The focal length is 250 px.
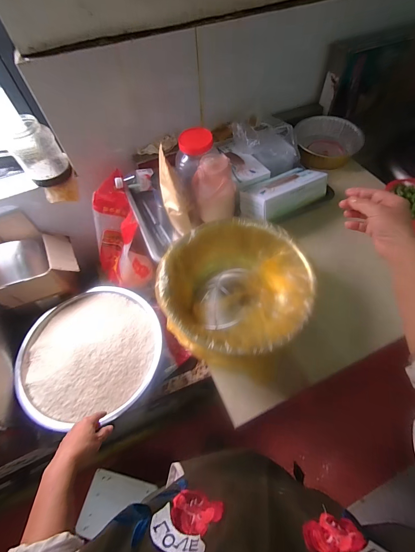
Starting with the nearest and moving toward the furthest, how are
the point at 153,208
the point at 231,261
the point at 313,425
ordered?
the point at 231,261, the point at 153,208, the point at 313,425

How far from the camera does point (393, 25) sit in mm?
787

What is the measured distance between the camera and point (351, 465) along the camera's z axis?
989 mm

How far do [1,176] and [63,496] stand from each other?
96.9 centimetres

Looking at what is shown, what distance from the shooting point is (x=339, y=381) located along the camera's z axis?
1093 mm

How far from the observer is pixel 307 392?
1.156 m

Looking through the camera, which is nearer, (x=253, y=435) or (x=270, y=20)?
(x=270, y=20)

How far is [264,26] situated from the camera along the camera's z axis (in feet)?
2.290

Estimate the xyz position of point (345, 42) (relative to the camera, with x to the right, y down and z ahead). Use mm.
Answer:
(438, -742, 798)

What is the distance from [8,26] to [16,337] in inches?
38.31

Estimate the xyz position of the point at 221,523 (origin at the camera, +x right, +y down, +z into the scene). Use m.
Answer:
(0.013, 0.222, 0.226)

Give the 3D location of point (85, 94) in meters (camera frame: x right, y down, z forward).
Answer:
(-0.339, -0.505, 0.698)

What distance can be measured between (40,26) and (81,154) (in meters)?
0.288

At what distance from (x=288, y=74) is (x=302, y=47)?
0.243ft

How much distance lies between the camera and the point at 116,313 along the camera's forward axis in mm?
880

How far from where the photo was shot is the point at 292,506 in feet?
0.830

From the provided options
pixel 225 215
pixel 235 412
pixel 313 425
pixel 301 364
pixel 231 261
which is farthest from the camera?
pixel 313 425

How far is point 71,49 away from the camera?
0.615 meters

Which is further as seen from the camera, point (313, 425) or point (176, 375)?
point (313, 425)

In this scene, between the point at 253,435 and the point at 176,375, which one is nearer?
the point at 176,375

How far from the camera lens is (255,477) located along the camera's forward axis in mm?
301

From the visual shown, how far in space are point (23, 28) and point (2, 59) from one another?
0.463 feet

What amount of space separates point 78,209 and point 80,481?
977 millimetres
